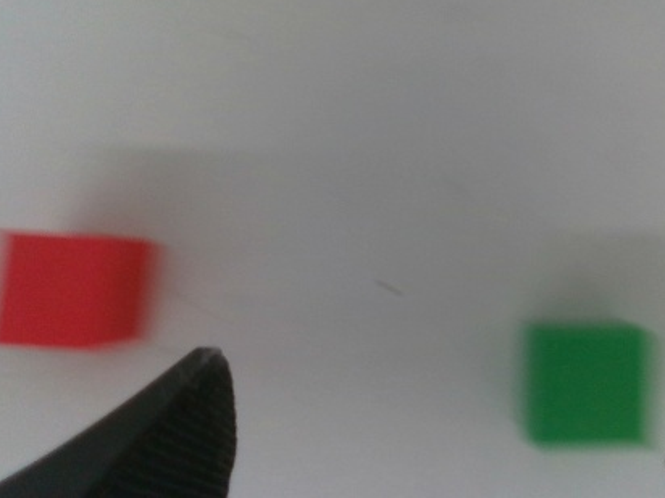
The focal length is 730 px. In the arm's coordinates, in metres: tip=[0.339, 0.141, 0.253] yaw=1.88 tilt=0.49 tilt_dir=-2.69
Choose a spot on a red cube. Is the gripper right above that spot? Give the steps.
Red cube: at (75, 290)
Going straight down, the gripper lands at: (463, 334)
Offset right in the image ≈ -0.151 m
Offset up in the image ≈ 0.019 m
Image right, in the arm's axes = (cos(yaw), sin(yaw)) = (cos(1.88), sin(1.88)) = (-0.304, 0.953)
Image up, in the arm's axes = (-sin(yaw), cos(yaw)) = (-0.953, -0.304)
Move = offset right × image right + offset up × image up = -0.151 × (-0.304, 0.953) + 0.019 × (-0.953, -0.304) = (0.028, -0.150) m
Goal = tip + move = (0.339, 0.141) + (0.028, -0.150) = (0.367, -0.009) m
Distance to move = √(0.028² + (-0.150)²) = 0.153 m
Lined up (within 0.02 m)? 0.153 ≥ 0.02, so no
